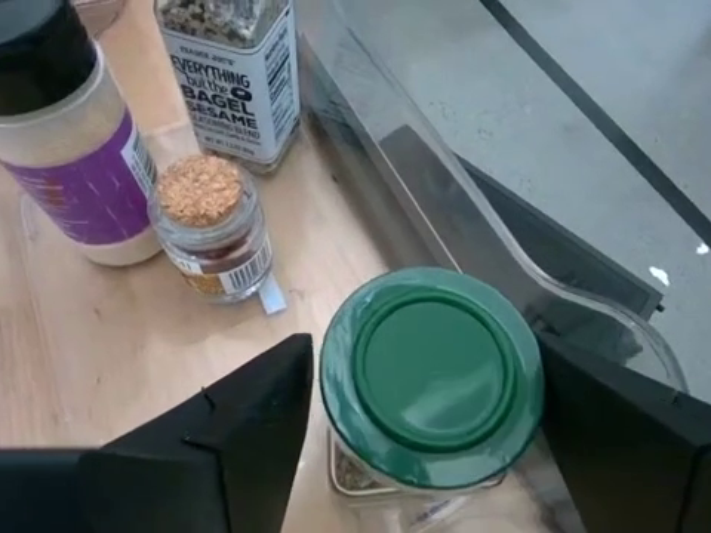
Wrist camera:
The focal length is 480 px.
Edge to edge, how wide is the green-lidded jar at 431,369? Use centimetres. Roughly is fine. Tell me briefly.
4 cm or so.

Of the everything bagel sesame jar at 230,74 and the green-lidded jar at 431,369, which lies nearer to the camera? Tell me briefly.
The green-lidded jar is the nearer one.

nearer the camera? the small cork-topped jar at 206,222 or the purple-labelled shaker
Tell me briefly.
The purple-labelled shaker is closer to the camera.

